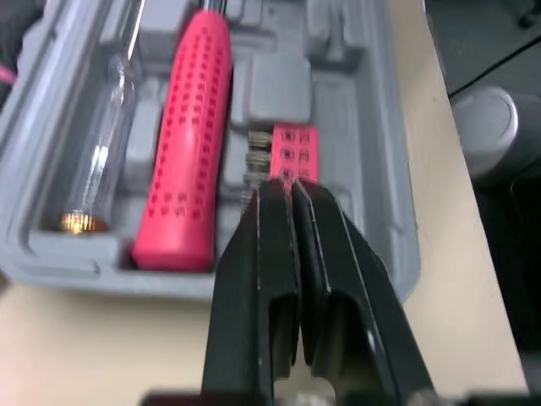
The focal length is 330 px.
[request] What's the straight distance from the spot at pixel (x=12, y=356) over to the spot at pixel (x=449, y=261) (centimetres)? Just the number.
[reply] 14.9
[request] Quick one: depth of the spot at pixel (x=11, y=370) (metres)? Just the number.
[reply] 0.101
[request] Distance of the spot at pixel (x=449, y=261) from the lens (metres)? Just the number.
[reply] 0.120
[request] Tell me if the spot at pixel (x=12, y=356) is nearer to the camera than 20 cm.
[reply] yes
